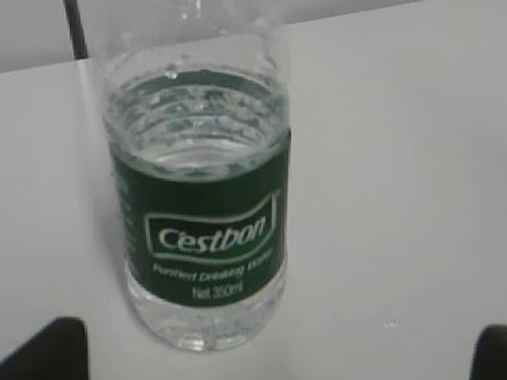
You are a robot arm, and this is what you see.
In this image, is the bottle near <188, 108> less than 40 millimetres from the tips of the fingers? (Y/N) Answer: N
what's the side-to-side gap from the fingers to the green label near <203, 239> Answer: left: 0.9 inches
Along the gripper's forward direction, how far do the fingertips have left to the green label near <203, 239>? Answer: 3.0 inches
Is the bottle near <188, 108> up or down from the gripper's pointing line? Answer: up
